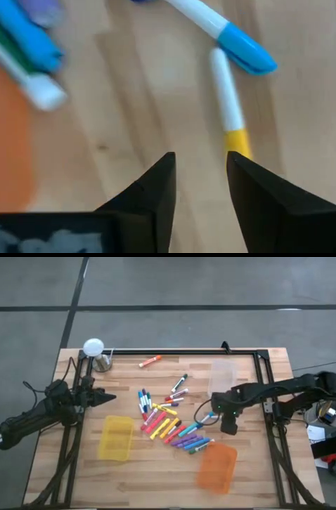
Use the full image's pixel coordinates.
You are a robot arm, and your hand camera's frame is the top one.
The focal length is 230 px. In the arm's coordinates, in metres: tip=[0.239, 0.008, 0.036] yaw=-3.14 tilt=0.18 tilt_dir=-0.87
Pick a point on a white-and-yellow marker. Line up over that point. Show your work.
White-and-yellow marker: at (228, 105)
Where the gripper would land: (207, 137)
Offset right in the image ≈ 0.013 m
Offset up in the image ≈ 0.023 m
Image right, in the arm's axes = (cos(yaw), sin(yaw)) = (cos(-3.14), sin(-3.14)) = (-1.000, -0.002)
Image up, in the arm's axes = (-sin(yaw), cos(yaw)) = (0.002, -1.000)
Move = offset right × image right + offset up × image up = 0.013 × (-1.000, -0.002) + 0.023 × (0.002, -1.000) = (-0.013, -0.023) m
New position = tip + move = (0.239, 0.008) + (-0.013, -0.023) = (0.226, -0.015) m
Length of the move = √((-0.013)² + (-0.023)²) = 0.026 m
Lined up already (within 0.02 m)? 0.026 ≥ 0.02, so no
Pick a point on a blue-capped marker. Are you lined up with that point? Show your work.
Blue-capped marker: at (231, 38)
Where the gripper would land: (207, 137)
Offset right in the image ≈ 0.012 m
Offset up in the image ≈ 0.062 m
Image right, in the arm's axes = (cos(yaw), sin(yaw)) = (cos(-3.14), sin(-3.14)) = (-1.000, -0.002)
Image up, in the arm's axes = (-sin(yaw), cos(yaw)) = (0.002, -1.000)
Move = offset right × image right + offset up × image up = 0.012 × (-1.000, -0.002) + 0.062 × (0.002, -1.000) = (-0.012, -0.062) m
New position = tip + move = (0.239, 0.008) + (-0.012, -0.062) = (0.227, -0.054) m
Length of the move = √((-0.012)² + (-0.062)²) = 0.063 m
Lined up (within 0.02 m)? 0.063 ≥ 0.02, so no
